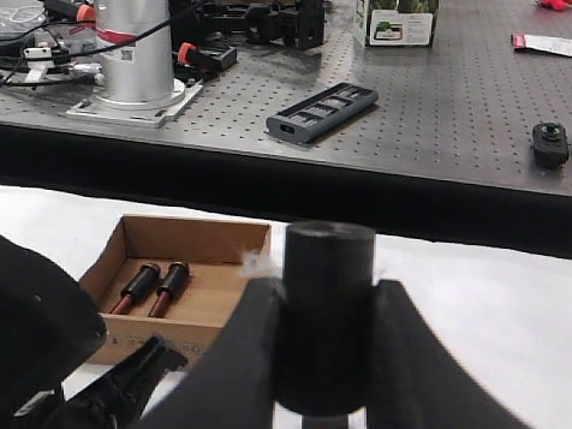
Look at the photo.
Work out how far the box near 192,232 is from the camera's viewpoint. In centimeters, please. 58.9 cm
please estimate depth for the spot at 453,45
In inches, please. 46.0 in
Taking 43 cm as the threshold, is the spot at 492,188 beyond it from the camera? yes
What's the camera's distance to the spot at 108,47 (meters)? 0.759 m
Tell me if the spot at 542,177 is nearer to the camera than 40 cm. no
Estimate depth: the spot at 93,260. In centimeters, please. 61.8 cm
